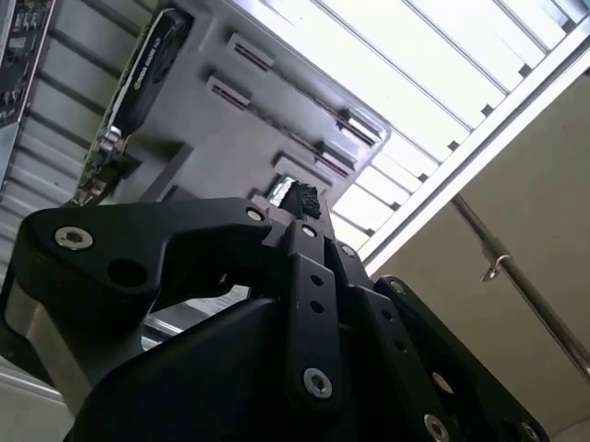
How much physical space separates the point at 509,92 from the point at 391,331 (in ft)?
1.041

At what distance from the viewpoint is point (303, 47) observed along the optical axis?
0.296 m

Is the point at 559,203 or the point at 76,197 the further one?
the point at 559,203

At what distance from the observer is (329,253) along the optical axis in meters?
0.121

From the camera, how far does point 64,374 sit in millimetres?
62

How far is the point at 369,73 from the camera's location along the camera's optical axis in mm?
306

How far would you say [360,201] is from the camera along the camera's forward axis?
372 millimetres

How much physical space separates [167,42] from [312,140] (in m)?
0.145

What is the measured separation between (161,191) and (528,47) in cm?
31.4

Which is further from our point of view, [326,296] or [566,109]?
[566,109]

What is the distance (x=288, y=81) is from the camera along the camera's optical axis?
0.304 meters

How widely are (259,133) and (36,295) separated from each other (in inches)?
10.92

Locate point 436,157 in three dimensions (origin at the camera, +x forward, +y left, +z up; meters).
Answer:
(0.347, -0.136, 0.060)

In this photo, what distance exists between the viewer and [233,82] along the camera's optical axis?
303 millimetres

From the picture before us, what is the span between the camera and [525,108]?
0.320 metres

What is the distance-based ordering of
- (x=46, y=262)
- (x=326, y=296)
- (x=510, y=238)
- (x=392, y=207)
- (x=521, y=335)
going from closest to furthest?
1. (x=46, y=262)
2. (x=326, y=296)
3. (x=392, y=207)
4. (x=510, y=238)
5. (x=521, y=335)

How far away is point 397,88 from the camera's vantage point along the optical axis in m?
0.313

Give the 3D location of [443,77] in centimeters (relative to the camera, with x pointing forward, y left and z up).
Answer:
(30.8, -12.8, 12.1)

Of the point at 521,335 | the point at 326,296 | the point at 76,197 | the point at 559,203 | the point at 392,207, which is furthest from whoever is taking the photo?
the point at 521,335

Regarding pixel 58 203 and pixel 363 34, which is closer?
pixel 363 34

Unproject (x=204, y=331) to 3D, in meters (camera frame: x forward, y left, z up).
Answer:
(0.070, 0.017, -0.022)

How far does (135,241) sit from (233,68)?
257 millimetres

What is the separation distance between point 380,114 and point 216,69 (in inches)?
5.77
